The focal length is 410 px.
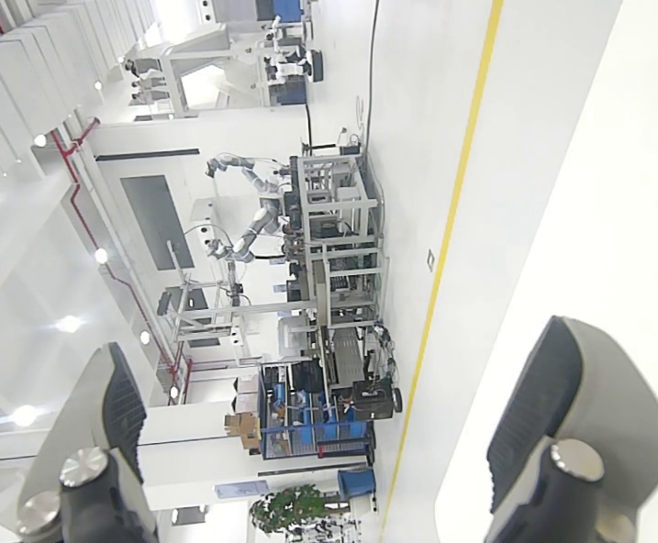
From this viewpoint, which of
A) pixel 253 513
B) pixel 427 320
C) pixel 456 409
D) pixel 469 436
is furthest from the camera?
pixel 253 513

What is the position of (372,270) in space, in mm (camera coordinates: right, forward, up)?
(427, 4130, -22)

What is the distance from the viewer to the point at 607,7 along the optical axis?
1228 mm

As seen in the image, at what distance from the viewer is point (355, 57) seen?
4553 mm

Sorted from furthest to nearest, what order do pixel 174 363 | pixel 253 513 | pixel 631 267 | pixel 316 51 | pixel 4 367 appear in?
pixel 174 363 → pixel 316 51 → pixel 253 513 → pixel 4 367 → pixel 631 267

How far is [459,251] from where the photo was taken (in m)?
2.331

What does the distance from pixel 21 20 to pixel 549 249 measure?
251.72 inches

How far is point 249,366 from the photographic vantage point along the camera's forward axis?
663.8 centimetres

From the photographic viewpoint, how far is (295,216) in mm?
4361

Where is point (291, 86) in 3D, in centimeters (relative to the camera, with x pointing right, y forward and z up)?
(-59.7, 676.3, 284.1)

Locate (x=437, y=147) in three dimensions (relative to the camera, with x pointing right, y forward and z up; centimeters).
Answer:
(65.0, 256.6, 72.4)

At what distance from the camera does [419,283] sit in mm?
3084

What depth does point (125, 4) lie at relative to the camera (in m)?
6.044

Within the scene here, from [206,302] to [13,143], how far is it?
353.7cm

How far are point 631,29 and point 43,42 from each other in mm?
5742

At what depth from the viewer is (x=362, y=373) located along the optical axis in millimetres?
4537

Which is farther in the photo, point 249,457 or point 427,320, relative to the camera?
point 249,457

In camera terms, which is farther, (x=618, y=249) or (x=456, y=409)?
(x=456, y=409)

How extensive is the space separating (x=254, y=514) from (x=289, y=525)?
1.848 feet

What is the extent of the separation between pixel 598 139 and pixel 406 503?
14.363ft

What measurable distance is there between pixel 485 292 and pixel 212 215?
5399 millimetres

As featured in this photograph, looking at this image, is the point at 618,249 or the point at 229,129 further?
the point at 229,129

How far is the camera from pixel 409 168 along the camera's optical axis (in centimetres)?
314.4
